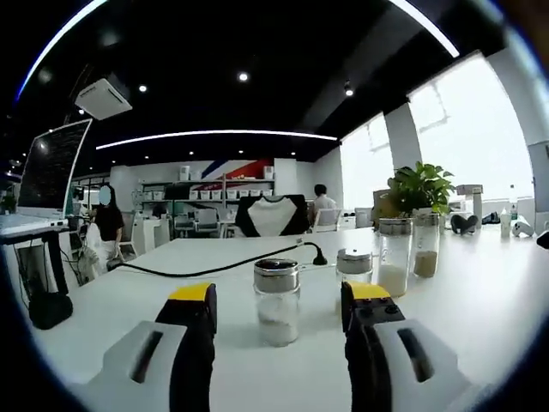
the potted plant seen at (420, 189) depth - 66.0 cm
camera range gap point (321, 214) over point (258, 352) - 234.8 cm
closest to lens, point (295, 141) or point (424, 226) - point (424, 226)
